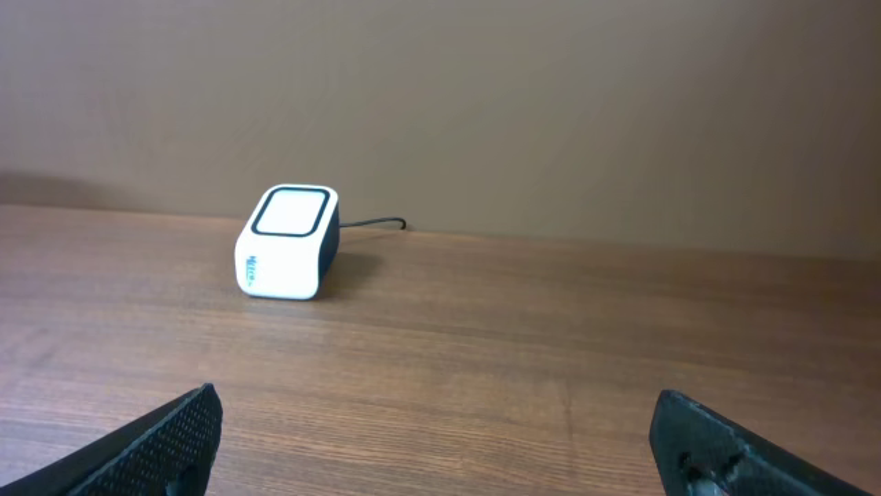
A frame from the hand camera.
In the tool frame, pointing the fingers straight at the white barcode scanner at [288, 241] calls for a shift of 6.0 in left and 4.4 in down.
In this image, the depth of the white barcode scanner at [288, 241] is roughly 17.8 in.
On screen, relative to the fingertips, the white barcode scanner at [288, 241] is higher.
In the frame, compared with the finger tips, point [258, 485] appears lower.
